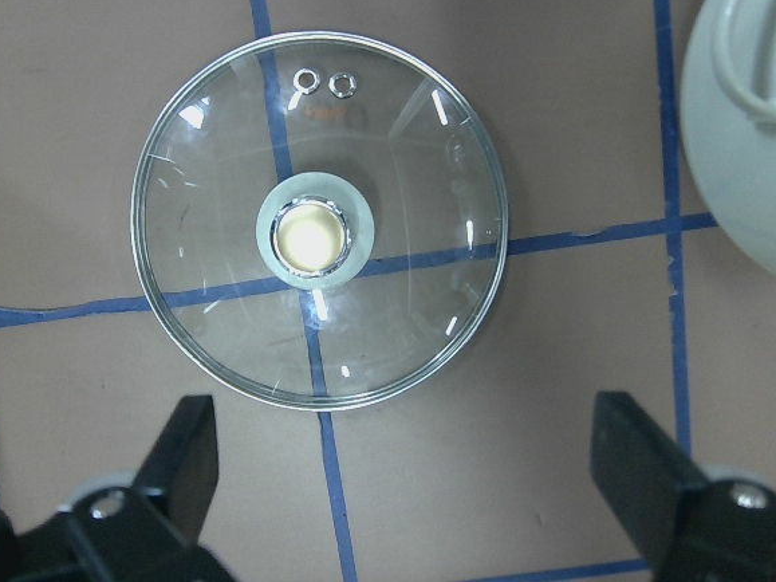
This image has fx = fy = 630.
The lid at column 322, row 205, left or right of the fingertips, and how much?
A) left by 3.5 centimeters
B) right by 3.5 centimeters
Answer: A) left by 3.5 centimeters
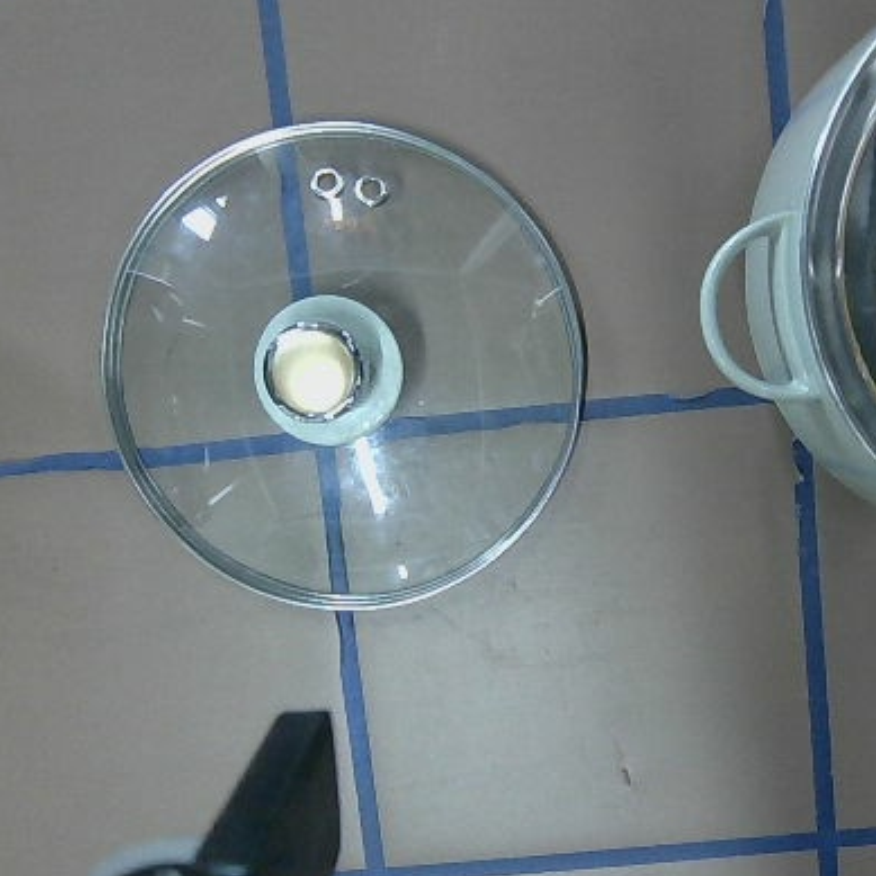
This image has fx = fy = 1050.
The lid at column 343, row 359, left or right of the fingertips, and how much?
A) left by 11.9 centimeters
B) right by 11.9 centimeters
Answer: A) left by 11.9 centimeters
